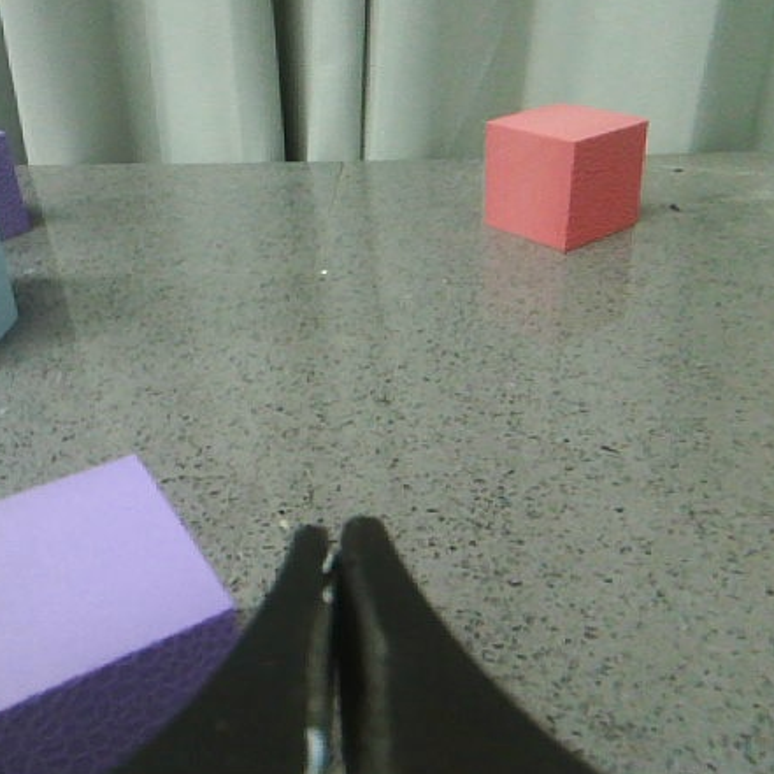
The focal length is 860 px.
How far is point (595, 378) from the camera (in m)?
0.348
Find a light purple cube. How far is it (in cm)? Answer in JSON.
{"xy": [48, 622], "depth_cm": 16.4}
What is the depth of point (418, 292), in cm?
42.6
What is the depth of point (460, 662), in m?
0.080
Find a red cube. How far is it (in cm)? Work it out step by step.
Pixel: (562, 162)
Endpoints: (487, 169), (639, 185)
Span in the image = sqrt((639 - 487)**2 + (185 - 169)**2) = 153 px
Actual span ~ 8.3 cm
Depth = focal length * actual span / span in the image = 860 * 8.3 / 153 = 46.7 cm
